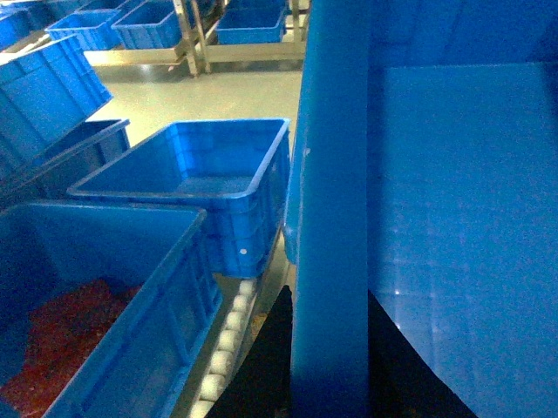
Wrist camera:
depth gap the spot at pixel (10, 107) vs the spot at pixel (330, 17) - 57.5 centimeters.
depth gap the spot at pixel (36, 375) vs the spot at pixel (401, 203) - 18.4 centimeters.
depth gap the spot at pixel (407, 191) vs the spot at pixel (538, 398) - 6.5 centimeters.
